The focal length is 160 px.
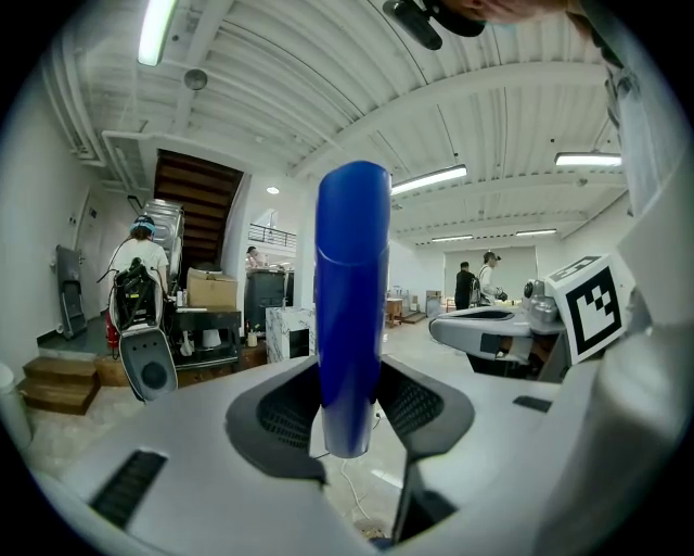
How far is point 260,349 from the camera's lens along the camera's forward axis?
1.839 meters

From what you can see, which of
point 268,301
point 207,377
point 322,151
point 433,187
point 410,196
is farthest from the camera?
point 410,196

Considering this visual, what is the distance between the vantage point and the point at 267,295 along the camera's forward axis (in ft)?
7.182

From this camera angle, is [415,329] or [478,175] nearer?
[478,175]

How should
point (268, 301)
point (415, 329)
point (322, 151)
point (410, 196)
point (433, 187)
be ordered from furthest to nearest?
point (415, 329), point (410, 196), point (433, 187), point (268, 301), point (322, 151)

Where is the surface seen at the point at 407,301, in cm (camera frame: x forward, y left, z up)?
(570.8, -219.3, -84.0)

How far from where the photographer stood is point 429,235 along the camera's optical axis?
177.16 inches

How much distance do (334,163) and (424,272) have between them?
14.893ft

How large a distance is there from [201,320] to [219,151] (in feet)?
6.300

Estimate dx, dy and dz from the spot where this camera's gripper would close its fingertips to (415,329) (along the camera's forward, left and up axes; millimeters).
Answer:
(3917, -1814, -1301)

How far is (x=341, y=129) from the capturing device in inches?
59.62

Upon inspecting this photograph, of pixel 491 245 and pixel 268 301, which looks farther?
pixel 491 245

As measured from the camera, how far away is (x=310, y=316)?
189.8cm

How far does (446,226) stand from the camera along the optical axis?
13.525ft

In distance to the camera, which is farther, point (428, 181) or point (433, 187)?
point (433, 187)

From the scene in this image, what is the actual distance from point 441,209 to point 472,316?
4045 millimetres

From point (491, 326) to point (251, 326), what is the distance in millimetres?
2419

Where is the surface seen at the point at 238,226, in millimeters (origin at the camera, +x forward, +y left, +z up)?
(2020, 1534, 733)

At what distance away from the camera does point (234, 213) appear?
7.284ft

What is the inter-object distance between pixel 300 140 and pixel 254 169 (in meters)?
0.747

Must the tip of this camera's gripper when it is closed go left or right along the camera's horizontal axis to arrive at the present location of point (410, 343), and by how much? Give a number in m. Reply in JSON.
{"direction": "right", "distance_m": 1.245}

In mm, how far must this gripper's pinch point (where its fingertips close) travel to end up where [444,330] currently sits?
109

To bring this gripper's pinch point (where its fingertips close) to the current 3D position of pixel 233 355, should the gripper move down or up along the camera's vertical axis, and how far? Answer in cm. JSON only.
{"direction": "down", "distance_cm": 72.0}

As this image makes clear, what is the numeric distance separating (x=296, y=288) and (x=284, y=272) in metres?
0.315

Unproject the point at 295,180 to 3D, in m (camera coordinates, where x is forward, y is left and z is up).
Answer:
(2.232, 0.779, 1.487)

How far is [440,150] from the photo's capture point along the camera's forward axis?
1.656 m

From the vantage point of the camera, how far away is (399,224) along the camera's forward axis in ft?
14.413
